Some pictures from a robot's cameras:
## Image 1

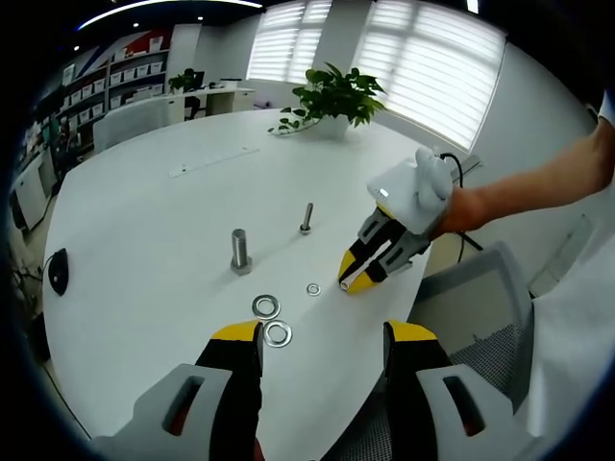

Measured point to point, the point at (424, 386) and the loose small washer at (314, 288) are 0.240 m apart.
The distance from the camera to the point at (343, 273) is 0.283 m.
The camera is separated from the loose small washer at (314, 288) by 0.284 m.
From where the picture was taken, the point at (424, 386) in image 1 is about 0.049 m away.
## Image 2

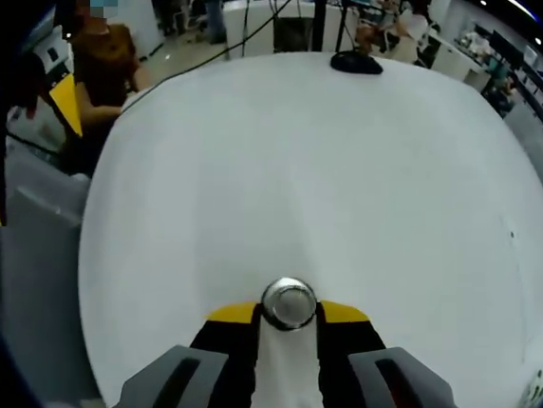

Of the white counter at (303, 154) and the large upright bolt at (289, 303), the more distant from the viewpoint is the white counter.
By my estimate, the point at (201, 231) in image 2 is 0.163 m from the camera.
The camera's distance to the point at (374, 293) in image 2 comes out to 0.131 m.
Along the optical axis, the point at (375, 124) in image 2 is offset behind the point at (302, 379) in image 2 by 0.118 m.
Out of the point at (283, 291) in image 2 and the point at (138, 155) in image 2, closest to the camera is the point at (283, 291) in image 2.
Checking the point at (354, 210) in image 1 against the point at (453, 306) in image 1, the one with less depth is the point at (453, 306) in image 1.
